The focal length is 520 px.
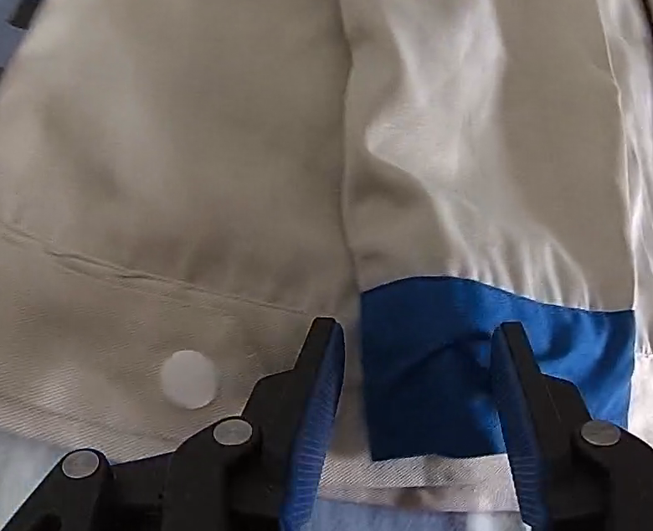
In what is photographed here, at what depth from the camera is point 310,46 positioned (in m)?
0.182

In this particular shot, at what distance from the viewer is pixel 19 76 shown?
5.06 inches

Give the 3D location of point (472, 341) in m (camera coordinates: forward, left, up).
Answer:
(0.131, -0.038, -0.020)

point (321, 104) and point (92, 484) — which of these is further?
point (321, 104)

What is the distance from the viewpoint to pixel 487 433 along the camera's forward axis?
128 millimetres

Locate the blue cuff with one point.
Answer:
[438,346]

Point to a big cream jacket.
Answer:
[213, 77]

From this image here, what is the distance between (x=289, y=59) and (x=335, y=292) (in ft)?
0.284

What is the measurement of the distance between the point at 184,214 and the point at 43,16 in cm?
8.3

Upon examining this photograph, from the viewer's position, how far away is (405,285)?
0.139 meters

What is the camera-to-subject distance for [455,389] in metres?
0.130

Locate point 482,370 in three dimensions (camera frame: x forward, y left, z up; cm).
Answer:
(12.9, -4.0, -2.8)

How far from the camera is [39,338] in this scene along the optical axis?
0.406 feet

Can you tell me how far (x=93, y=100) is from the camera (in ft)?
0.472

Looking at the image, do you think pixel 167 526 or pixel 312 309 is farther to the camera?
pixel 312 309

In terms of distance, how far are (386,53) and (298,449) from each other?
0.133 meters

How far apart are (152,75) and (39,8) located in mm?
49

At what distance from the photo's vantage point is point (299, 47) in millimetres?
180

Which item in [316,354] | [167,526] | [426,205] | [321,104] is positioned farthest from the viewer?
[321,104]
